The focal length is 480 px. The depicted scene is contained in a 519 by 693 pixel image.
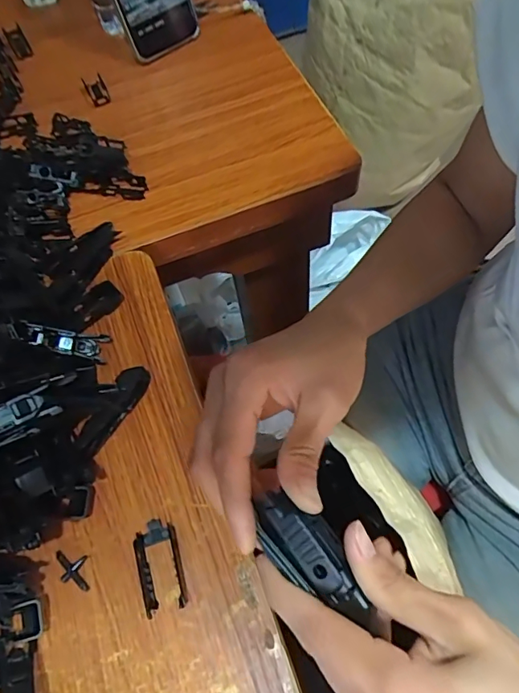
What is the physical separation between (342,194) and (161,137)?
179mm

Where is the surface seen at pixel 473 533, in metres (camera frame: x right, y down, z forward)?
(0.173, 0.151, 0.389)

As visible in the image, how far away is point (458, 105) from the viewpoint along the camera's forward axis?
82.2 centimetres

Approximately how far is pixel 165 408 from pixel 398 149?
0.787 meters

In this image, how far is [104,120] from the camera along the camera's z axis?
18.20 inches

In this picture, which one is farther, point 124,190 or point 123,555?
point 124,190

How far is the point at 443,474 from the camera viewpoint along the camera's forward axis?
41.2 centimetres

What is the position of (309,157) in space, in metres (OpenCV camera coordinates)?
(0.044, -0.166, 0.423)

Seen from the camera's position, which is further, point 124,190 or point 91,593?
point 124,190

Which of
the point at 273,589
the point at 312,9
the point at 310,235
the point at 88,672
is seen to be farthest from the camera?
the point at 312,9

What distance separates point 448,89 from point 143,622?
0.866m

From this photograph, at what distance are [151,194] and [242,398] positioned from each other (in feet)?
0.884

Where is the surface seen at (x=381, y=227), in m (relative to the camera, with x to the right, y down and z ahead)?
(0.257, -0.250, 1.012)

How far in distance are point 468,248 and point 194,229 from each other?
21.4 cm

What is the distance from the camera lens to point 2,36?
0.551 metres

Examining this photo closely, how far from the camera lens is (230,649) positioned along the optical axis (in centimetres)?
25.8

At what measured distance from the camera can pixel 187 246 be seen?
41.0cm

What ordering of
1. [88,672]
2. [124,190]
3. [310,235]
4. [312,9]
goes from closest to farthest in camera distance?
1. [88,672]
2. [124,190]
3. [310,235]
4. [312,9]

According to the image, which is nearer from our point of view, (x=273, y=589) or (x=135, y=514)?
(x=273, y=589)

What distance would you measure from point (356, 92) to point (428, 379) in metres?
0.658

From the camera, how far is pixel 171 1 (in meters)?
0.488

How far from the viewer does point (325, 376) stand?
8.89 inches

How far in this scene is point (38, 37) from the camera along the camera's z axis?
1.765 feet
